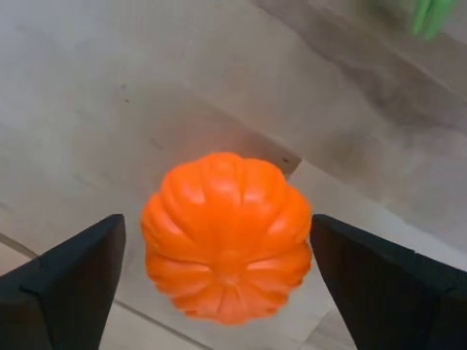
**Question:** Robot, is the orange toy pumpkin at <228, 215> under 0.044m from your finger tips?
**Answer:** yes

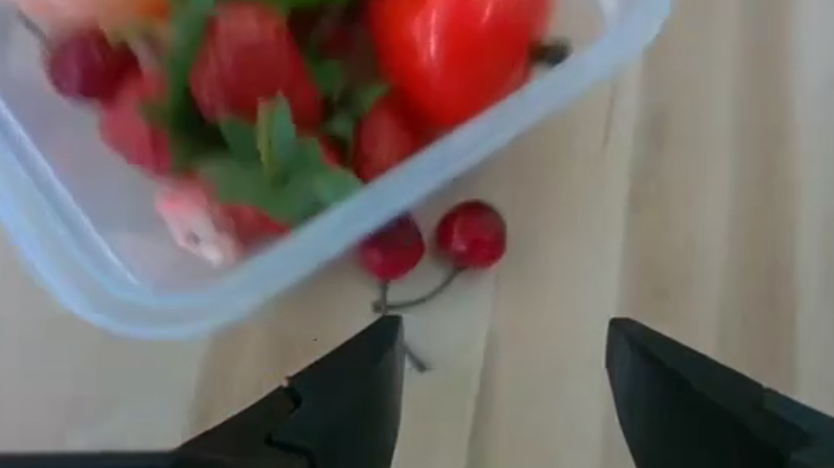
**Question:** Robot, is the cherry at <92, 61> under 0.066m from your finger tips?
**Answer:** no

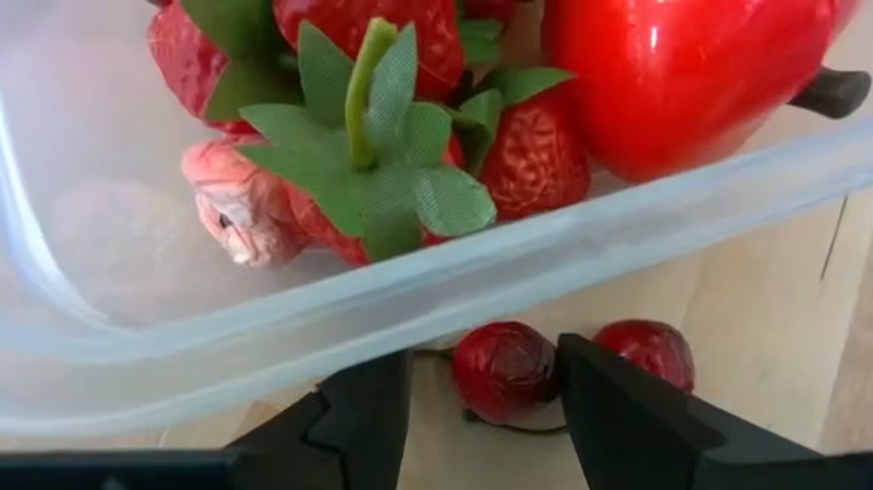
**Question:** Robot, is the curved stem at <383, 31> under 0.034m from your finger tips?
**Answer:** no

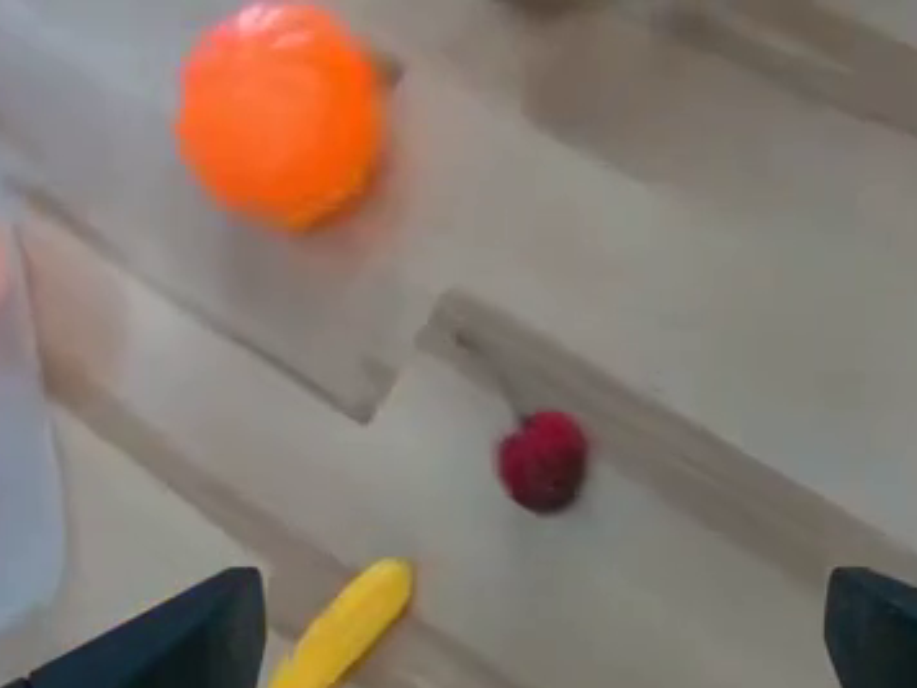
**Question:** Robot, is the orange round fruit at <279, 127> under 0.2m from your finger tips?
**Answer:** yes

